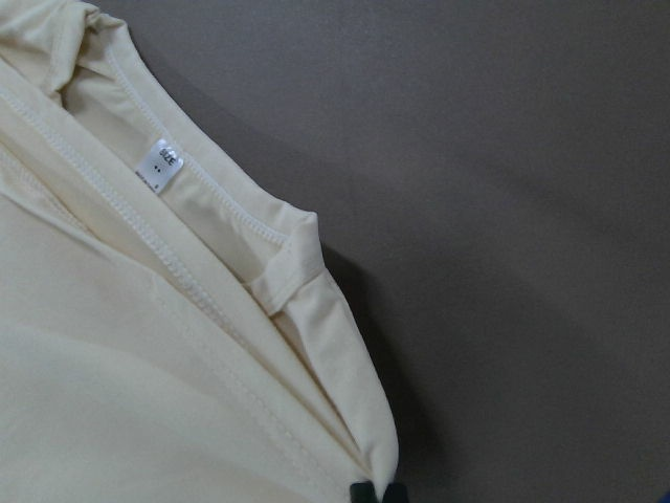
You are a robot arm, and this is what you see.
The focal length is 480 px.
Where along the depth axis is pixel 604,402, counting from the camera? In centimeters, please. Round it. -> 18 cm.
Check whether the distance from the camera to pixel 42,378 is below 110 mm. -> No.
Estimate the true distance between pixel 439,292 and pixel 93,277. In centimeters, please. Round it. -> approx 15 cm
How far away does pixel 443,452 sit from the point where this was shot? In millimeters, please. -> Pixel 443,452 sits about 191 mm away.
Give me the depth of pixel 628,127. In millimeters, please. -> 175 mm or so.
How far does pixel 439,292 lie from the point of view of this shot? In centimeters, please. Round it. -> Approximately 19 cm.
